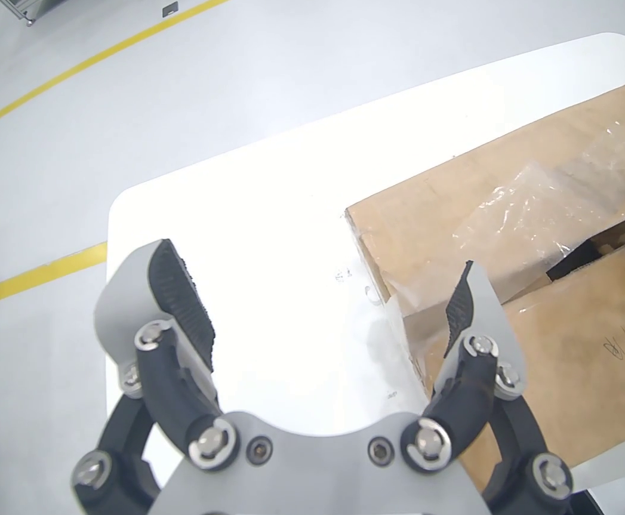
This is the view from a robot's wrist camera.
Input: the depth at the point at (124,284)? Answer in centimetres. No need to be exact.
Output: about 9 cm
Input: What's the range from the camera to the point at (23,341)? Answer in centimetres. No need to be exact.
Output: about 131 cm
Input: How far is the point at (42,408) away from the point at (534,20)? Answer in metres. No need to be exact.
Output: about 2.78 m
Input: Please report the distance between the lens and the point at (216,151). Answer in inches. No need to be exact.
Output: about 52 in
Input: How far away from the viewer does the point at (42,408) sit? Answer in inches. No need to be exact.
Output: about 47 in
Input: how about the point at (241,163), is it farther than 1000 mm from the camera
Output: nope
